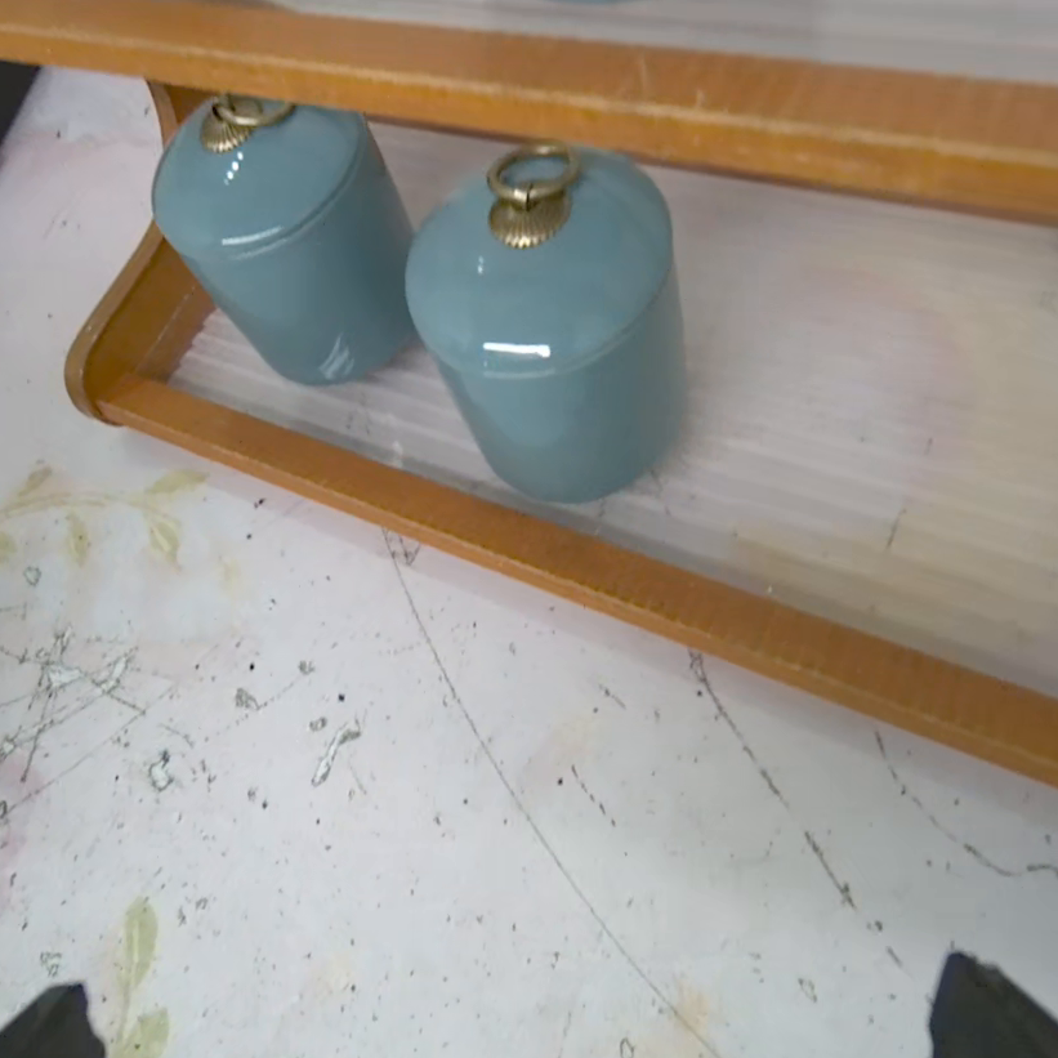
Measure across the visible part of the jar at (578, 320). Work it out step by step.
Actual size ≈ 6.9 cm
Opposite edges: (421, 337), (679, 310)
Size in the image = sqrt((679 - 421)^2 + (337 - 310)^2) = 259 px
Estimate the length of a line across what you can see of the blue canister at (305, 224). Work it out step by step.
Actual size ≈ 7.0 cm
Opposite edges: (210, 295), (384, 166)
Size in the image = sqrt((384 - 210)^2 + (295 - 166)^2) = 217 px
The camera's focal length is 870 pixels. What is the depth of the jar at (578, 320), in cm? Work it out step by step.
Depth = focal length * actual size / size in the image = 870 * 6.9 / 259 = 23.2 cm
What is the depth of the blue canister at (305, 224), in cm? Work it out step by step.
Depth = focal length * actual size / size in the image = 870 * 7.0 / 217 = 28.1 cm
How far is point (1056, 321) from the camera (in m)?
0.285
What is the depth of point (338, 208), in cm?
27.2
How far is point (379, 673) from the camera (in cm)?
30.2
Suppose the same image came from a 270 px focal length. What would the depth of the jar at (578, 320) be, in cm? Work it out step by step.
Depth = focal length * actual size / size in the image = 270 * 6.9 / 259 = 7.2 cm
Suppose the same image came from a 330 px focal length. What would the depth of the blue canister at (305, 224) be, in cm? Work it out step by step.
Depth = focal length * actual size / size in the image = 330 * 7.0 / 217 = 10.6 cm
